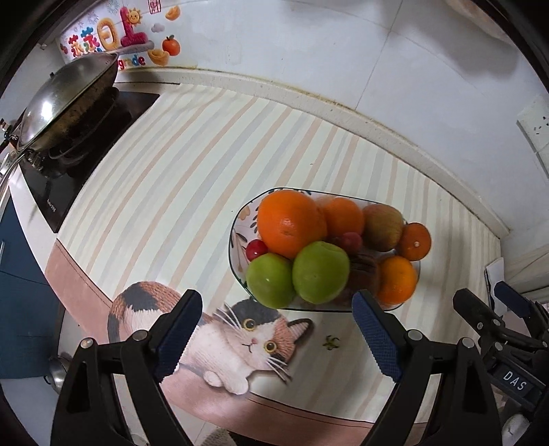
The distance between the lens and the spot at (256, 339) is 24 centimeters.
A straight line from the spot at (259, 140) to the top green apple at (321, 272) would be 26 centimeters long.
Along the camera's viewing axis, the top green apple at (321, 272) is 18 centimeters out.
Between the spot at (177, 316) and the spot at (337, 231), the one that lies farther from the camera is the spot at (337, 231).
The spot at (259, 140) and the spot at (366, 217) differ in depth, and the closer of them is the spot at (366, 217).
The depth at the spot at (106, 269) is 25 centimeters.
The estimated distance from the spot at (366, 217) to the spot at (177, 316) is 24 centimeters.
The distance between the lens and the spot at (365, 402) is 21 centimeters.
